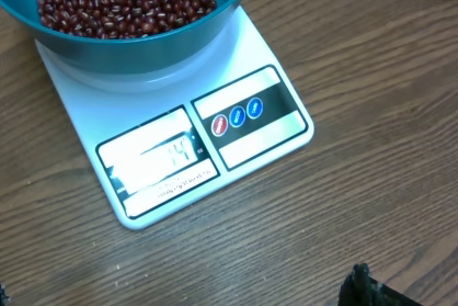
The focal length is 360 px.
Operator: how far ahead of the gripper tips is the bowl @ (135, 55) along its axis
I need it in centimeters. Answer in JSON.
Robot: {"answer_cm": 12.3}
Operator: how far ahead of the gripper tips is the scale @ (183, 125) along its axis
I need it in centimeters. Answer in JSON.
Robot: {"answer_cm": 16.2}
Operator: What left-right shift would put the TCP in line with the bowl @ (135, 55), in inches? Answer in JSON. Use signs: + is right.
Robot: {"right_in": -0.8}
